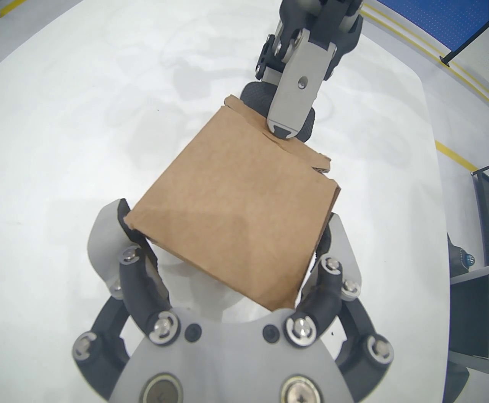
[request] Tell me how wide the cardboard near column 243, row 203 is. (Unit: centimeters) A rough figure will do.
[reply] 9
